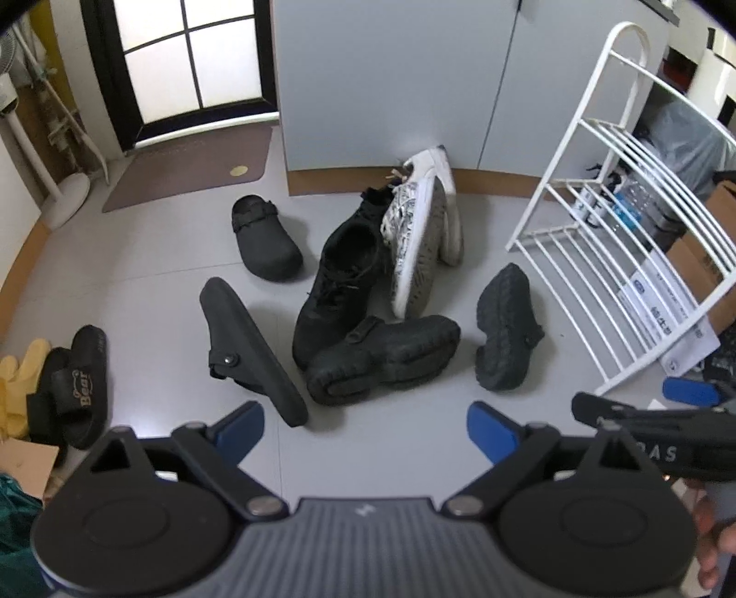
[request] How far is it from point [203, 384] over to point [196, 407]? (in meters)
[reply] 0.045 m
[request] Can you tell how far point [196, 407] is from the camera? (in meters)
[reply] 0.551 m
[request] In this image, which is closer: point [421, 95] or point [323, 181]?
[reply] Point [421, 95]
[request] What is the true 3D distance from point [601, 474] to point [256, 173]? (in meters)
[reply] 1.045 m
